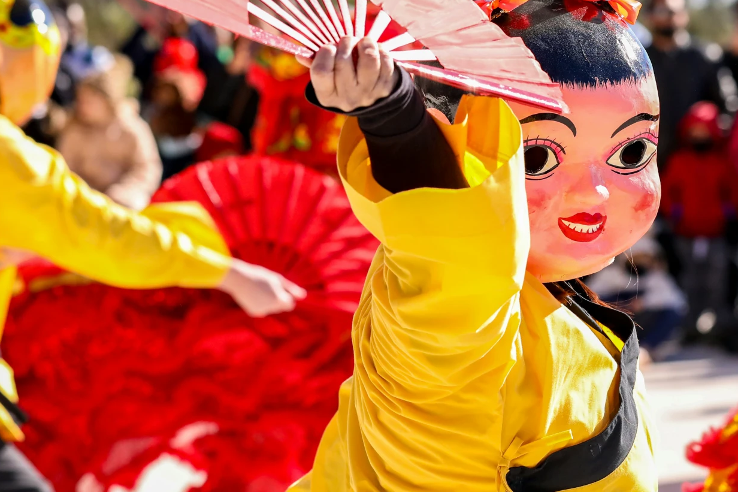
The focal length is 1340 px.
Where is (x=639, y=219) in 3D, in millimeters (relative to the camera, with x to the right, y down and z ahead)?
(315, -31, 1545)

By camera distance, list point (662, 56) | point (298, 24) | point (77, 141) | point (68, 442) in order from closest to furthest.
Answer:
point (298, 24), point (68, 442), point (77, 141), point (662, 56)

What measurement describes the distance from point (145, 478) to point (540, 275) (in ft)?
12.6

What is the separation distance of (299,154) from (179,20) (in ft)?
15.4

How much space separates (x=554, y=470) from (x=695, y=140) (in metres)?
6.69

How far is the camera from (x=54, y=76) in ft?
10.1

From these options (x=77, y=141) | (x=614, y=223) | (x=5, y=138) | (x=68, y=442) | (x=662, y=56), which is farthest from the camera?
(x=662, y=56)

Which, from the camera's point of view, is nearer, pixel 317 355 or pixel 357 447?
pixel 357 447

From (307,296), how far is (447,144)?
1937mm

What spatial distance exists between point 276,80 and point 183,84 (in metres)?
3.12

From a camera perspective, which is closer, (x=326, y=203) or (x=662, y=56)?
(x=326, y=203)

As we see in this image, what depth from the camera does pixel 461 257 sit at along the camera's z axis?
1.21m

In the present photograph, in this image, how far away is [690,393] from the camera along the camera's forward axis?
6352mm

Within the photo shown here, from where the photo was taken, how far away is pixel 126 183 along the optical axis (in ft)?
16.4

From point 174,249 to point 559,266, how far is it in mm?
1443

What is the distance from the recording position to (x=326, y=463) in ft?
5.55

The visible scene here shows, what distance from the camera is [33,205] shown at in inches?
108

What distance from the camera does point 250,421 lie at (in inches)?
126

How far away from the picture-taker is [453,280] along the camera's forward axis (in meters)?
1.22

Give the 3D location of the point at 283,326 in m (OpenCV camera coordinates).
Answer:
(-0.20, 0.19, 3.13)

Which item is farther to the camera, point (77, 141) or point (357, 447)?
point (77, 141)

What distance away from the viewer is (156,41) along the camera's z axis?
8.82m

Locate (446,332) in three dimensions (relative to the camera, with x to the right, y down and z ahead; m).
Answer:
(0.07, 0.08, 1.27)
